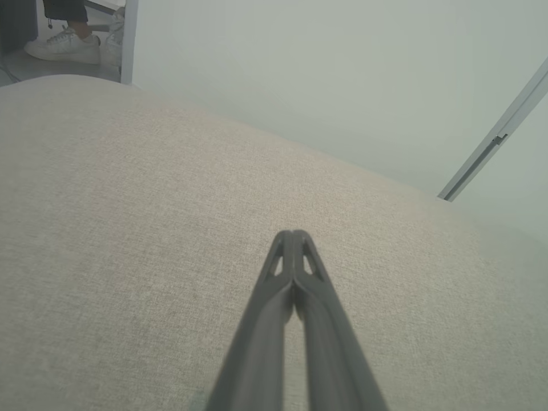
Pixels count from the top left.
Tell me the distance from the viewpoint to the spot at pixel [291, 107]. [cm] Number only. 79.0
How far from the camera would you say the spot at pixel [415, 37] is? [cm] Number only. 66.5
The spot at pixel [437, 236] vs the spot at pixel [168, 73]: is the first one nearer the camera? Yes.
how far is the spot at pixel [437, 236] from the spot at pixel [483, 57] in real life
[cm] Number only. 59.5
